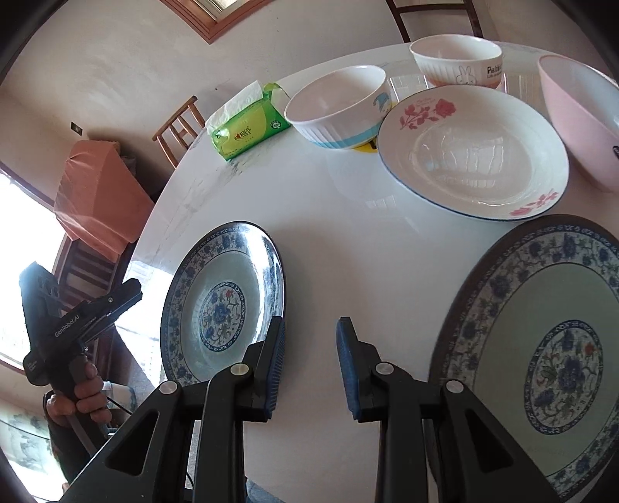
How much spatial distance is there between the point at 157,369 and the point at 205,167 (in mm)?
395

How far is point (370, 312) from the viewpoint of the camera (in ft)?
0.524

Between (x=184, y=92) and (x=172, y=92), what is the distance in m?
0.105

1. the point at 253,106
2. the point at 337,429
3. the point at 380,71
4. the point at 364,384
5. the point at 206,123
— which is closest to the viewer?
the point at 364,384

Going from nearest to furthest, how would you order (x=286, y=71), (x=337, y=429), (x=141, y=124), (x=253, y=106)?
(x=337, y=429) → (x=253, y=106) → (x=286, y=71) → (x=141, y=124)

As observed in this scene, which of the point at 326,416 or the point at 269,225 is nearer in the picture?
the point at 326,416

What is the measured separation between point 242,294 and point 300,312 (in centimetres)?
6.6

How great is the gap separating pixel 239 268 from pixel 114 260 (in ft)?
7.932

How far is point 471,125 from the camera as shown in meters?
0.168

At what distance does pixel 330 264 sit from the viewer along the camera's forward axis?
192mm

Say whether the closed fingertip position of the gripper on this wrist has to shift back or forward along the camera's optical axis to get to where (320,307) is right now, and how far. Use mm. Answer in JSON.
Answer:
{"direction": "forward", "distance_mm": 52}

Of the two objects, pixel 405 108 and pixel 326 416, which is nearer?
pixel 326 416

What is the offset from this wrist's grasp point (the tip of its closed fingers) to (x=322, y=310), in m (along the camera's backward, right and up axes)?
(-0.050, 0.009, 0.000)

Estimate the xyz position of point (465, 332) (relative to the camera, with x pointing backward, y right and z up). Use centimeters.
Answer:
(-10.8, 8.8, -3.9)

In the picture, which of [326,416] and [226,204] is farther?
[226,204]

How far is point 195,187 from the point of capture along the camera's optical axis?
0.420m

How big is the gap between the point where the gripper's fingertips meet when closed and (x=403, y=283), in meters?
0.073

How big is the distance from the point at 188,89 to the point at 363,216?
5.008 ft

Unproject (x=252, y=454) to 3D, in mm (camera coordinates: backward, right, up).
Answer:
(-154, -48, -166)

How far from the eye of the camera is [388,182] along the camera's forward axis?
0.638ft

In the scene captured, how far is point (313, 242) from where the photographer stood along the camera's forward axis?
0.688 feet

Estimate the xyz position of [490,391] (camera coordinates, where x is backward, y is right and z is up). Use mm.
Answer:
(-92, 105, -74)

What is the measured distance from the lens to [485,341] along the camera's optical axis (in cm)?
10.4

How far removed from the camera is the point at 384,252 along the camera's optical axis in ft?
0.564

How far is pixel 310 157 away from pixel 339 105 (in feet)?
0.252

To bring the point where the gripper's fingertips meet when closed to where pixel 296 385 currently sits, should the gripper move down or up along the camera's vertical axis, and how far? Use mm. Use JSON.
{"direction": "down", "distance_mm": 57}

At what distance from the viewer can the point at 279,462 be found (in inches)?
5.54
